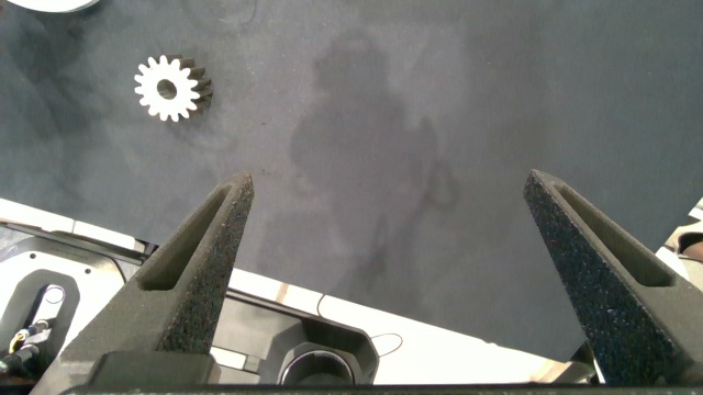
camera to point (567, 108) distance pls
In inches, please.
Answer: Approximately 12.3 inches.
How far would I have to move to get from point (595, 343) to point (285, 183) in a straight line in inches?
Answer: Approximately 11.2 inches.
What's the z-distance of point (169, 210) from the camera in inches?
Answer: Approximately 13.7 inches.
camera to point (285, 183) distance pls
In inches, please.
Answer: Approximately 13.3 inches.
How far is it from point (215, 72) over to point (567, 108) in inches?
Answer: Approximately 12.0 inches.
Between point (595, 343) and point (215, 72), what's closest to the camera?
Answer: Point (595, 343).
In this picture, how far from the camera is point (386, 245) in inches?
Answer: Approximately 14.3 inches.
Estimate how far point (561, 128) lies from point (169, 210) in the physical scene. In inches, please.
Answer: Approximately 14.8 inches.
